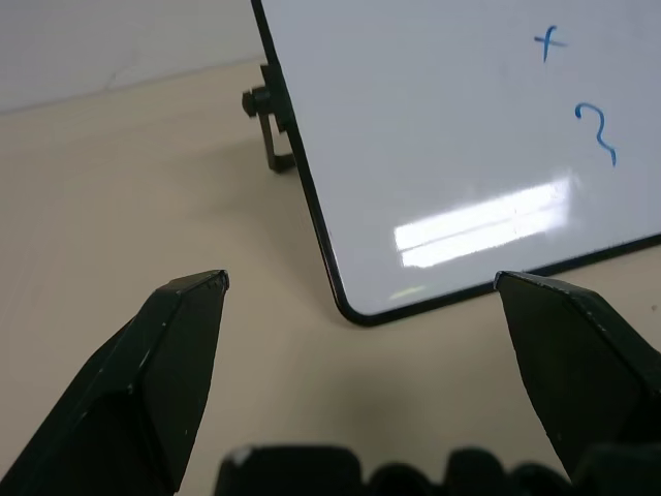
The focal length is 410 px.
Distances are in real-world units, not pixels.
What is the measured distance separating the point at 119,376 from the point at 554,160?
21.0cm

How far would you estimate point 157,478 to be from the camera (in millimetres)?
68

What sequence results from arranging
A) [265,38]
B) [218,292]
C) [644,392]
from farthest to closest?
[265,38]
[218,292]
[644,392]

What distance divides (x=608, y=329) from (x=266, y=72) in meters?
0.181

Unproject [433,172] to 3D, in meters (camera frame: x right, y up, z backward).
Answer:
(0.050, 0.038, -0.198)

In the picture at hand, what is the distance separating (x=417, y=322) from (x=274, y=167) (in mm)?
151

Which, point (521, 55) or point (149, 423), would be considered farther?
point (521, 55)

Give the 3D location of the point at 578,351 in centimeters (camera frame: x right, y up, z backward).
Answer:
(4.4, -1.8, -7.2)

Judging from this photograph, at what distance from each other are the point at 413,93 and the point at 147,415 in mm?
186

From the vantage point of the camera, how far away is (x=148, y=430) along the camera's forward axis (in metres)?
0.062

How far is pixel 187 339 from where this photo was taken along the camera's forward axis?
2.94 inches

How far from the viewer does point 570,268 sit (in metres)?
0.197

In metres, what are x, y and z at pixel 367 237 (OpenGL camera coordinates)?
(0.017, 0.006, -0.193)

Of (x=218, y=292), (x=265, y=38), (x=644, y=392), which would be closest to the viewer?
(x=644, y=392)

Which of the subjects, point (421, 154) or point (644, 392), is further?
point (421, 154)

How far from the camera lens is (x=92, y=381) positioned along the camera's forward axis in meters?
0.059

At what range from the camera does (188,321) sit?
0.248 feet

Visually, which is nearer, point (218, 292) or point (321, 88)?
point (218, 292)

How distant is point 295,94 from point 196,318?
0.147 m

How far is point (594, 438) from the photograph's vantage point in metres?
0.069

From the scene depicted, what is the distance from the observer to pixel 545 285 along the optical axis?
0.084 metres

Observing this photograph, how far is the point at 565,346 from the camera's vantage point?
0.075 metres
